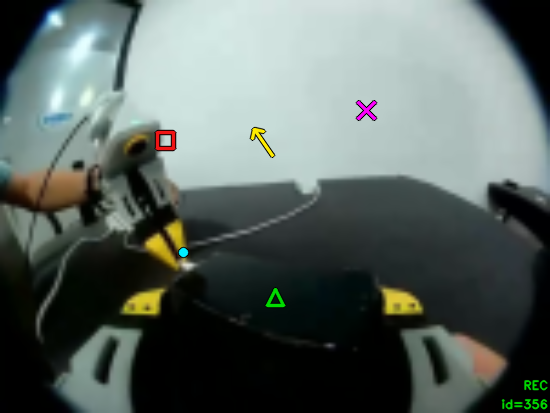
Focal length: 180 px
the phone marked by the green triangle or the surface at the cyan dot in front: the phone marked by the green triangle
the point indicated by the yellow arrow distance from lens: 575mm
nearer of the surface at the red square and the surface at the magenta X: the surface at the magenta X
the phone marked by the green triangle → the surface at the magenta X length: 594mm
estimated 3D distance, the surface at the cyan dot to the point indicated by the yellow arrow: 505mm
